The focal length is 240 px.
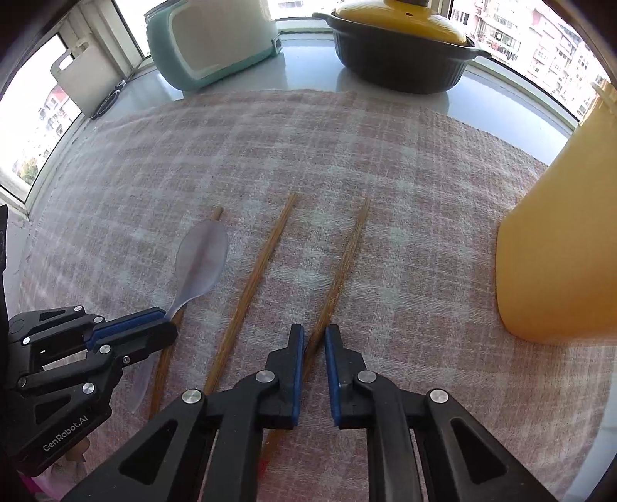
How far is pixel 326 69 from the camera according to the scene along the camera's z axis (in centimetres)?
20.8

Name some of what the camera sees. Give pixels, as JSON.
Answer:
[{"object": "yellow utensil holder", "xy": [559, 251]}]

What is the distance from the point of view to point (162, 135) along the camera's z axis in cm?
19.6

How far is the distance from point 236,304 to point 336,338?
0.211ft

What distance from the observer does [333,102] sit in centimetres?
18.1

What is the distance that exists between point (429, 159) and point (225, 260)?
0.550 ft

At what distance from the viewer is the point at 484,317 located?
4.71 inches

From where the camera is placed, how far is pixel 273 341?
0.13 meters

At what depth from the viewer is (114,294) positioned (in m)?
0.15

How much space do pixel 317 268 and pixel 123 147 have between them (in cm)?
30.1

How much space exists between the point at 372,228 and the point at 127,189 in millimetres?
234

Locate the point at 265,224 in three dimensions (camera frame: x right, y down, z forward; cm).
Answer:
(-2.9, -2.8, 14.9)

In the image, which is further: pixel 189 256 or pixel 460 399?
pixel 189 256

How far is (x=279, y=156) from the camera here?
0.17 meters

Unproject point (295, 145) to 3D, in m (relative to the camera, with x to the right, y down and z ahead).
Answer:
(-0.012, -0.096, 0.167)

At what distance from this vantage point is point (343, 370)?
8.5cm

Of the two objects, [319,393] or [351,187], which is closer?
[319,393]

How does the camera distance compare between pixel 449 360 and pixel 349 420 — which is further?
pixel 449 360
